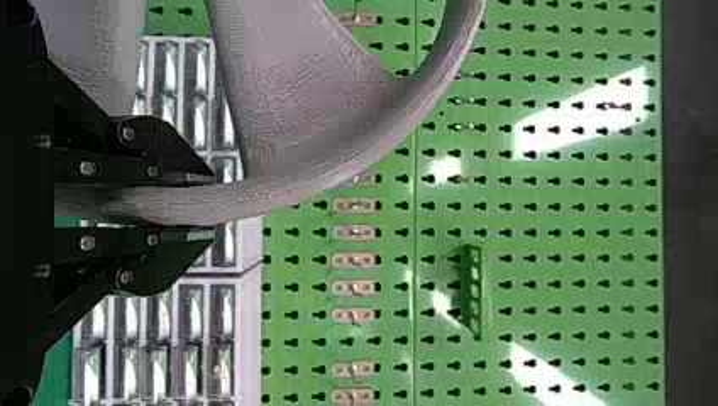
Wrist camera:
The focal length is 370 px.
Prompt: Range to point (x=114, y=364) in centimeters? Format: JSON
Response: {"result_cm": 47.6}

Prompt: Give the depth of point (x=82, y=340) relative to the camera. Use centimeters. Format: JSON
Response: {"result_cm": 47.3}

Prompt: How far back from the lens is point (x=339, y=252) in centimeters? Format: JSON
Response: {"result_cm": 65.3}

